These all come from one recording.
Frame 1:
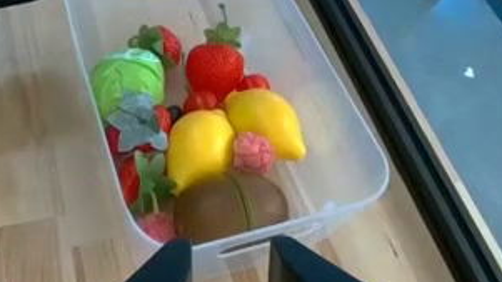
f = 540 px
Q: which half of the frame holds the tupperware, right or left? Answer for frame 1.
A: Right.
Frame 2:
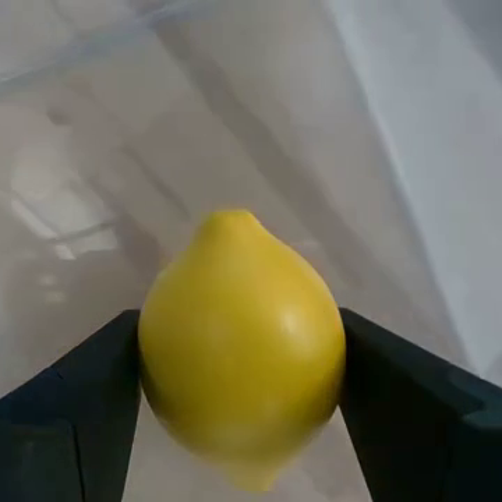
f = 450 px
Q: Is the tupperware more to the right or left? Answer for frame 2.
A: Left.
